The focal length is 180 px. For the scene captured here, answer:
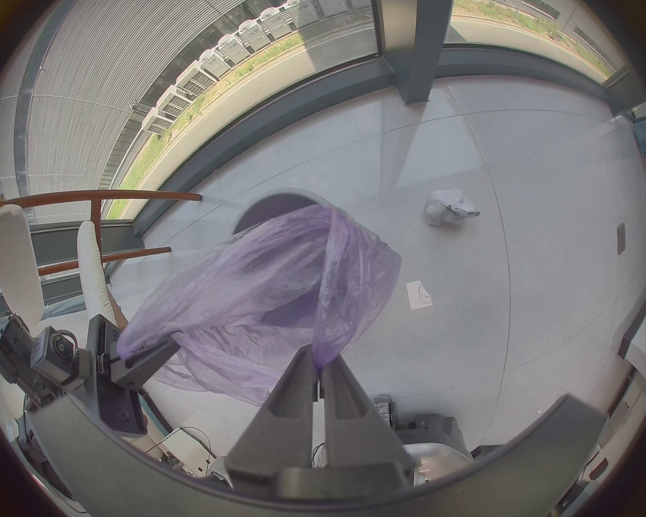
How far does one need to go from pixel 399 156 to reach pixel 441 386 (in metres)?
0.685

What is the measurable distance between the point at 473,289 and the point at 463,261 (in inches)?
3.19

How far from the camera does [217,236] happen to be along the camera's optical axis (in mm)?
585

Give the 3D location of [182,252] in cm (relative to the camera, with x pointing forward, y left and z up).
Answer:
(66.5, 62.0, 2.7)

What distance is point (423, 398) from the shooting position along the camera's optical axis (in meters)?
0.452

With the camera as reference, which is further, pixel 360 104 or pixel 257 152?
pixel 257 152

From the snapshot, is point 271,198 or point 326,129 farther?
point 326,129

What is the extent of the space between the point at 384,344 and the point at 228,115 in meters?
0.825

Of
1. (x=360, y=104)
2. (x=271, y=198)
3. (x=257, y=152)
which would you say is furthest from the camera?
(x=257, y=152)

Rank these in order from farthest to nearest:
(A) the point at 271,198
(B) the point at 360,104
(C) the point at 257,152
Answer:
(C) the point at 257,152 → (B) the point at 360,104 → (A) the point at 271,198

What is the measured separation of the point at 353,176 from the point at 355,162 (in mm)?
39

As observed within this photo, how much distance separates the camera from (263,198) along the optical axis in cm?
25.0

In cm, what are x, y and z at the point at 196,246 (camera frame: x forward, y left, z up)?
(62.8, 50.6, 4.7)

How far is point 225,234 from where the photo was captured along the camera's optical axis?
0.575m

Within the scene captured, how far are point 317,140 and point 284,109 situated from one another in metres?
0.129

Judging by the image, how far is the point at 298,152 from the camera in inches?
18.03

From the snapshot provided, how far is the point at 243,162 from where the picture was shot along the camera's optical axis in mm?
511

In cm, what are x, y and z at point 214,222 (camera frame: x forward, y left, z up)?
(58.2, 39.4, 13.0)

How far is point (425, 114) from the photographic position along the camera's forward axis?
34.8 cm

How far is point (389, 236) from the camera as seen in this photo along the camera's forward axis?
16.90 inches

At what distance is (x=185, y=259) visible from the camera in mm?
667

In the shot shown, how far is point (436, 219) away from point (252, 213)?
396 mm

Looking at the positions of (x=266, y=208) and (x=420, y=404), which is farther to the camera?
(x=420, y=404)
